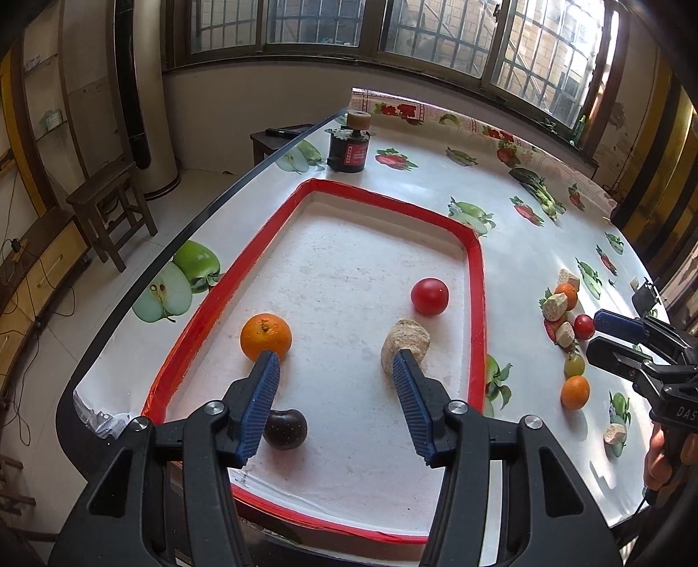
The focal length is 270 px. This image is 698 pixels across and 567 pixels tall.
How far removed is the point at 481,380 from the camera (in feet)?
0.54

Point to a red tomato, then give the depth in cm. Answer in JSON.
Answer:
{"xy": [430, 297], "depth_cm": 21.1}

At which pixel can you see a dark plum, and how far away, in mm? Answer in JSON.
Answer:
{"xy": [286, 428], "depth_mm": 138}

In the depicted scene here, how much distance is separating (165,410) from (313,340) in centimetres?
12.3

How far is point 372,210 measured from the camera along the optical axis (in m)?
0.30

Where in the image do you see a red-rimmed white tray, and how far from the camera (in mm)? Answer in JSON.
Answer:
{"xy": [477, 279], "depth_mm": 236}

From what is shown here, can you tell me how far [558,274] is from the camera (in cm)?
29.7

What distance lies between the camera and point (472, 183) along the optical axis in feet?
1.38

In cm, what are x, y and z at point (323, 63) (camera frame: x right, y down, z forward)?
(-6.0, -115.6, 104.0)

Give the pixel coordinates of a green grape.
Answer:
[574, 364]

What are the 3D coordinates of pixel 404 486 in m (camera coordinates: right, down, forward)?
(0.046, 0.133, 0.138)

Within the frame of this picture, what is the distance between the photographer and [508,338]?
223mm

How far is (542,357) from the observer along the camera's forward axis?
8.33 inches

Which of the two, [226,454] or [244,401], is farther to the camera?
[244,401]

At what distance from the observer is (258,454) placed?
0.14m

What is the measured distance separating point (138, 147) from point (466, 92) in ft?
6.35

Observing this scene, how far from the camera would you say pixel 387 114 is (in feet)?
1.60

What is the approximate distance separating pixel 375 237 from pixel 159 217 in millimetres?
1667

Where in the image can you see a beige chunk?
[405,343]

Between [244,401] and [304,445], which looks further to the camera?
[304,445]

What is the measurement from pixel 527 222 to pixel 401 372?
0.43m

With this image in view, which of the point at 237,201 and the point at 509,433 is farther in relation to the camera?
the point at 237,201

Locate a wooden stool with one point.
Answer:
(102, 182)
